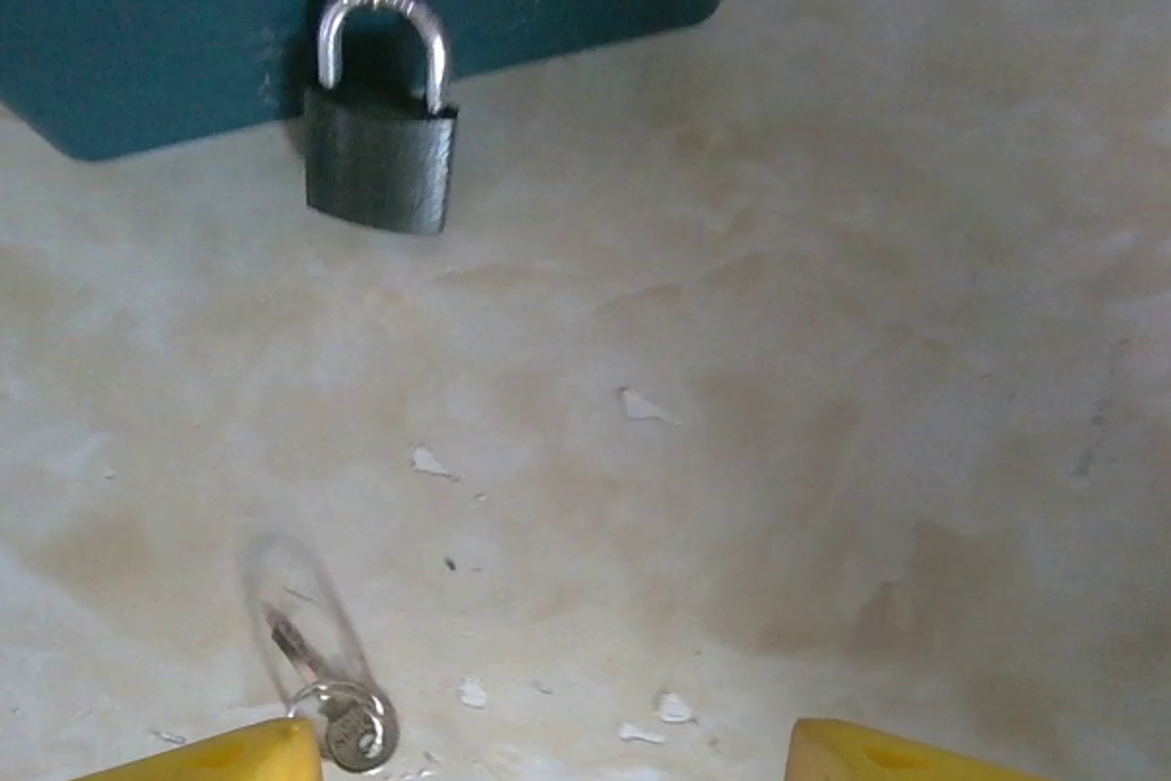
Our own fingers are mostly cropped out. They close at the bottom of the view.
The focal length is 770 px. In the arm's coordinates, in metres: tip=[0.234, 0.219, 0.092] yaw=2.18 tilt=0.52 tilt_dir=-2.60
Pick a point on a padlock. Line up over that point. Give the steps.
Padlock: pixel (379, 134)
Going straight down, the gripper lands at: (538, 647)
Offset right in the image ≈ -0.034 m
Offset up in the image ≈ 0.109 m
Image right, in the arm's axes = (cos(yaw), sin(yaw)) = (cos(2.18), sin(2.18)) = (-0.572, 0.820)
Image up, in the arm's axes = (-sin(yaw), cos(yaw)) = (-0.820, -0.572)
Move = offset right · image right + offset up · image up = -0.034 · (-0.572, 0.820) + 0.109 · (-0.820, -0.572) = (-0.070, -0.090) m
New position = tip + move = (0.234, 0.219) + (-0.070, -0.090) = (0.164, 0.129) m
Length of the move = √((-0.070)² + (-0.090)²) = 0.114 m
Lined up already (within 0.02 m)? 0.114 ≥ 0.02, so no
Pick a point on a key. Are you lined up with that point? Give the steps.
Key: pixel (328, 704)
Going straight down, the gripper lands at: (538, 647)
Offset right in the image ≈ -0.048 m
Offset up in the image ≈ -0.011 m
Image right, in the arm's axes = (cos(yaw), sin(yaw)) = (cos(2.18), sin(2.18)) = (-0.572, 0.820)
Image up, in the arm's axes = (-sin(yaw), cos(yaw)) = (-0.820, -0.572)
Move = offset right · image right + offset up · image up = -0.048 · (-0.572, 0.820) + (-0.011) · (-0.820, -0.572) = (0.036, -0.033) m
New position = tip + move = (0.234, 0.219) + (0.036, -0.033) = (0.270, 0.186) m
Length of the move = √(0.036² + (-0.033)²) = 0.049 m
Lined up (within 0.02 m)? 0.049 ≥ 0.02, so no
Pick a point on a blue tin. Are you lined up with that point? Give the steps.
Blue tin: pixel (221, 55)
Going straight down, the gripper lands at: (538, 647)
Offset right in the image ≈ -0.064 m
Offset up in the image ≈ 0.124 m
Image right, in the arm's axes = (cos(yaw), sin(yaw)) = (cos(2.18), sin(2.18)) = (-0.572, 0.820)
Image up, in the arm's axes = (-sin(yaw), cos(yaw)) = (-0.820, -0.572)
Move = offset right · image right + offset up · image up = -0.064 · (-0.572, 0.820) + 0.124 · (-0.820, -0.572) = (-0.065, -0.123) m
New position = tip + move = (0.234, 0.219) + (-0.065, -0.123) = (0.169, 0.096) m
Length of the move = √((-0.065)² + (-0.123)²) = 0.139 m
Lined up (within 0.02 m)? 0.139 ≥ 0.02, so no
